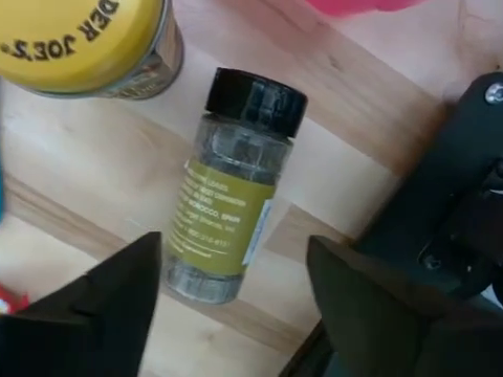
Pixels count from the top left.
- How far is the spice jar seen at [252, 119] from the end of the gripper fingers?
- about 4.6 centimeters
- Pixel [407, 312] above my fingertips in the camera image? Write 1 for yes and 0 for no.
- 0
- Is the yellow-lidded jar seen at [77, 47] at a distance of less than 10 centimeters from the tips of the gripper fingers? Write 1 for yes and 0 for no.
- 1
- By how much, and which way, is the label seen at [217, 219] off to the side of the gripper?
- 0.6 centimeters to the left
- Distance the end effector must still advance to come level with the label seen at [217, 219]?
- about 2.7 centimeters
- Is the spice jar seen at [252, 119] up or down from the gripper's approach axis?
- up
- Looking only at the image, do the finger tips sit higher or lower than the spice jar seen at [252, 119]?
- lower
